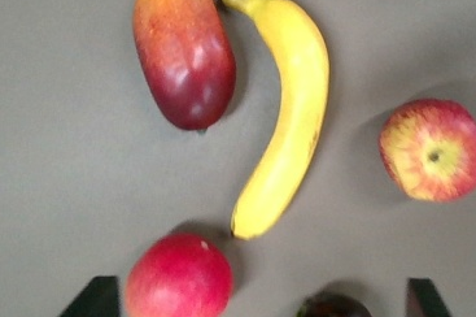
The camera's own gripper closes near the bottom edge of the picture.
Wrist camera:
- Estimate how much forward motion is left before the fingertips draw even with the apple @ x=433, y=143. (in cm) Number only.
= 16.5
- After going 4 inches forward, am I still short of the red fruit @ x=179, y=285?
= Yes
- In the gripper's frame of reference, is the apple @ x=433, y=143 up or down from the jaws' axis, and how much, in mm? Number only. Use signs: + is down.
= -30
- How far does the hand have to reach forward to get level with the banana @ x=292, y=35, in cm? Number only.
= 19.2
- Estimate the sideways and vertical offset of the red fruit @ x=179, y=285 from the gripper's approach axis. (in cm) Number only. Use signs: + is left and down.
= 7.1, 7.4
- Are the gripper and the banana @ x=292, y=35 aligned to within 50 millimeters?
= No
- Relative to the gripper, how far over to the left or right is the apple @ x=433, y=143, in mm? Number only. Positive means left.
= -100
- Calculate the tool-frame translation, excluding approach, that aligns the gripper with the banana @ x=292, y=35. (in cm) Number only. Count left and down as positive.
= -0.8, -10.1
